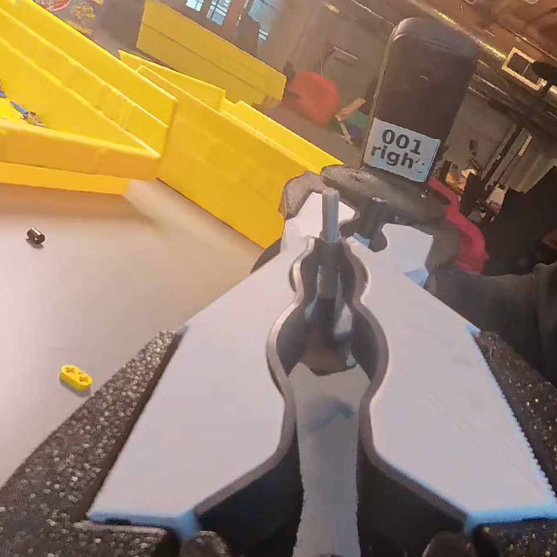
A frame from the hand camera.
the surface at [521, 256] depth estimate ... 107cm
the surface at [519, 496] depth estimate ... 6cm
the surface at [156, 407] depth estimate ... 8cm
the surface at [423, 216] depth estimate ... 24cm
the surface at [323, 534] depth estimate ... 22cm
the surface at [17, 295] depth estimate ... 28cm
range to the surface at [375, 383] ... 9cm
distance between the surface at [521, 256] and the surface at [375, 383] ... 113cm
